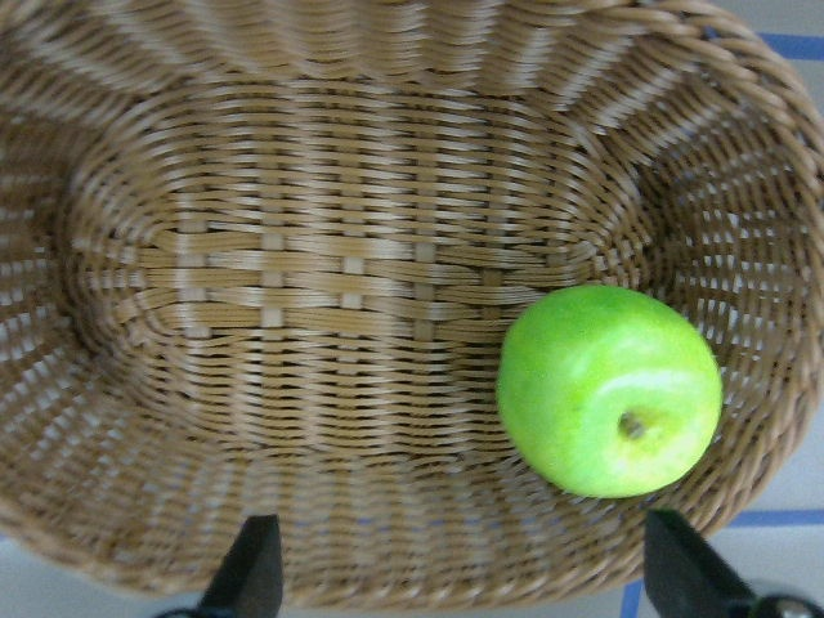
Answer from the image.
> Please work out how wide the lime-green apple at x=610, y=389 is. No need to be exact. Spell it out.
Eighty-two millimetres.
